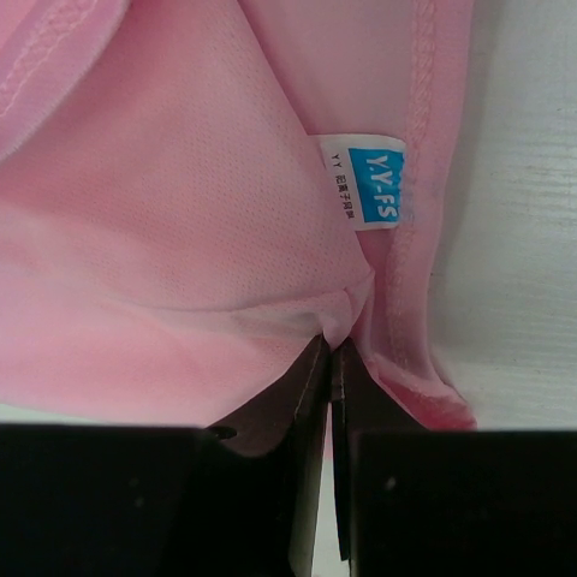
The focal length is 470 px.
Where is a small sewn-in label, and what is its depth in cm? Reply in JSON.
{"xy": [370, 180], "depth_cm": 11.6}
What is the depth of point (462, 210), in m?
0.117
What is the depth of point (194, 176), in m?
0.124
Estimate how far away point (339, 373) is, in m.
0.114
